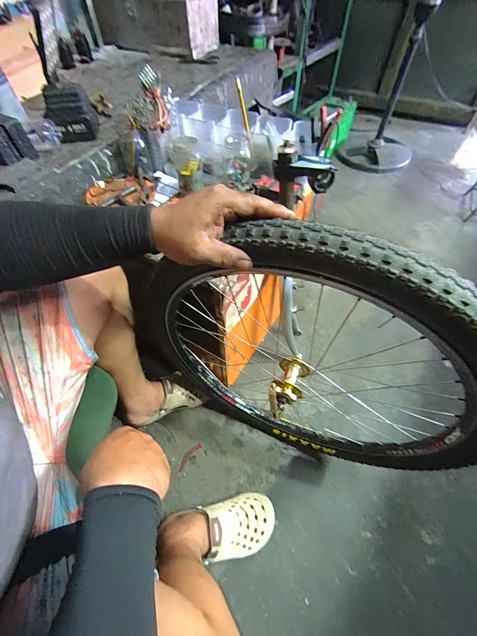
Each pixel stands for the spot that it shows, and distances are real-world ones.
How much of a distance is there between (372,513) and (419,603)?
0.590 feet

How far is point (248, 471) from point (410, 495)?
1.416 ft

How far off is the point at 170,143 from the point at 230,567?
3.432 feet

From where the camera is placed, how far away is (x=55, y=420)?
15.33 inches

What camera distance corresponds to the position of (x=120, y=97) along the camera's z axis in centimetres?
86.7

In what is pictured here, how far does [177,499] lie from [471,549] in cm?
73.7

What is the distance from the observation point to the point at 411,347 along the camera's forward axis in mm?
920

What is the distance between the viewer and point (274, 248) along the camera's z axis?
306 mm

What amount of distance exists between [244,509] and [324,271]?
2.001 ft

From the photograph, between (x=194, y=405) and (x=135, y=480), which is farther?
(x=194, y=405)

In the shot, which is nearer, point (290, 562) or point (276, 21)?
point (290, 562)

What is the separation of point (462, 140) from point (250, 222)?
2.29m

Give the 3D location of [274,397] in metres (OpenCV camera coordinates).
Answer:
(0.064, 0.152, 0.495)

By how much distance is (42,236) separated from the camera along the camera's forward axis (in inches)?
12.77

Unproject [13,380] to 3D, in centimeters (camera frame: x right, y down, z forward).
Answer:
(-33.4, 9.6, 37.4)

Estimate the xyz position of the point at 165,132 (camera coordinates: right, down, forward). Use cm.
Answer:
(-18.3, -44.2, 70.7)

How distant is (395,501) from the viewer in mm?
685

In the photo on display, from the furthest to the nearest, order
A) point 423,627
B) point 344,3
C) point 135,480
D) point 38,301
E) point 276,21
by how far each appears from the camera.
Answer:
1. point 344,3
2. point 276,21
3. point 423,627
4. point 38,301
5. point 135,480

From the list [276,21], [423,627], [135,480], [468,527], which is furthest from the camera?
[276,21]

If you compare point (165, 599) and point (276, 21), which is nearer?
point (165, 599)

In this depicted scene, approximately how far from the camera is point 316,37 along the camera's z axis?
1.73 m

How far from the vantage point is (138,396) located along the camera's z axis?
2.291ft

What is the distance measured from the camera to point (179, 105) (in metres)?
0.74
